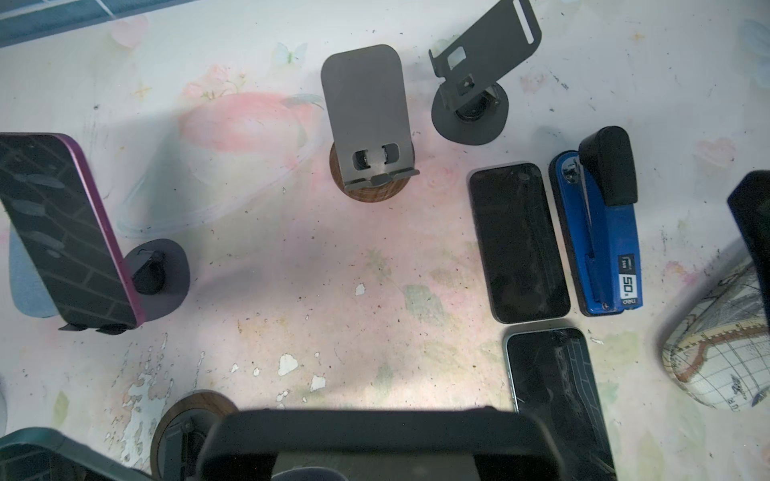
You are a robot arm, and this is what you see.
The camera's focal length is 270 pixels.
With image rows numbered from the top starting at zero, is the row number of the pink-edged phone @ 81,289 larger than that of the dark-cased phone @ 509,201?
1) yes
2) no
1)

Rejecting the object shown lower in the frame, which of the dark-cased phone @ 509,201 or the pink-edged phone @ 81,289 would be chosen?
1) the pink-edged phone
2) the dark-cased phone
2)

After a horizontal flip of the picture, which one should I tell a viewer is the rightmost, the dark-cased phone @ 509,201 or the pink-edged phone @ 81,289?
1) the dark-cased phone
2) the pink-edged phone
2)

If the dark-cased phone @ 509,201's image x-coordinate (increasing rightward) were mistakenly reported using the pink-edged phone @ 81,289's, would the value be too small or too large?
1) too large
2) too small
2)

